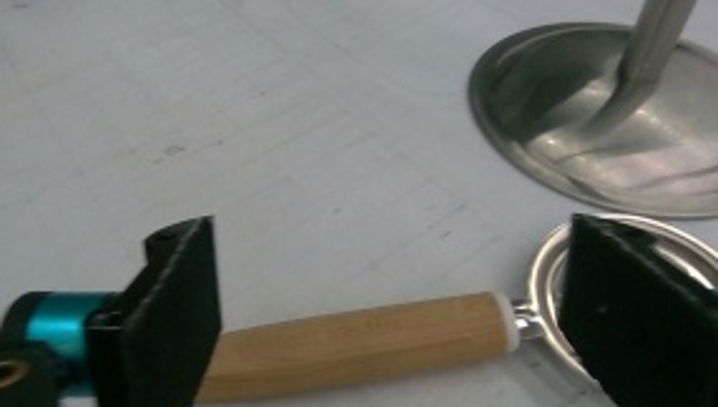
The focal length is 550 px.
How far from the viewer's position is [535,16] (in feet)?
1.072

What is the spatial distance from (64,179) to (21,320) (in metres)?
0.181

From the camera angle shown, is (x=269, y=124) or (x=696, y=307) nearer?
(x=696, y=307)

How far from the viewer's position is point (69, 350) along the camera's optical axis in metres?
0.069

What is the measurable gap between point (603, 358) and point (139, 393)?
0.072 m

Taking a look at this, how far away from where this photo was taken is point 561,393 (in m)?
0.170

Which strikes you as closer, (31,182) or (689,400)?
(689,400)

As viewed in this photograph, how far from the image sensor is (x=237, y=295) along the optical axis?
0.632 feet

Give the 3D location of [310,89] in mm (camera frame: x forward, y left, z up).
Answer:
(277, 25, 57)

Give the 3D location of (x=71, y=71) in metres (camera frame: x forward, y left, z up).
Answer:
(0.288, 0.155, 0.071)

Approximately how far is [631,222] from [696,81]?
0.102m

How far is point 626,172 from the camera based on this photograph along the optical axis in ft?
0.778

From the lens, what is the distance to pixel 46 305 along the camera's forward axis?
74 millimetres

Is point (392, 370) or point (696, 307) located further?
point (392, 370)

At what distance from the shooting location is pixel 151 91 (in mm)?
276

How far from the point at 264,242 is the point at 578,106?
158 mm

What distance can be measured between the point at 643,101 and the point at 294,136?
0.161m

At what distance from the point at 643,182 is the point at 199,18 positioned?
25.5 centimetres

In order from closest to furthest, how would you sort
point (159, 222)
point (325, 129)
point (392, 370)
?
point (392, 370) < point (159, 222) < point (325, 129)

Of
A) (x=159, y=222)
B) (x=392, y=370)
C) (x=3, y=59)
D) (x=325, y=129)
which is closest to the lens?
(x=392, y=370)

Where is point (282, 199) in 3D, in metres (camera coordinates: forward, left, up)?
(0.225, 0.032, 0.001)

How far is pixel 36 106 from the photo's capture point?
0.267 meters

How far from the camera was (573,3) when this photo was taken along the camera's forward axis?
0.337m
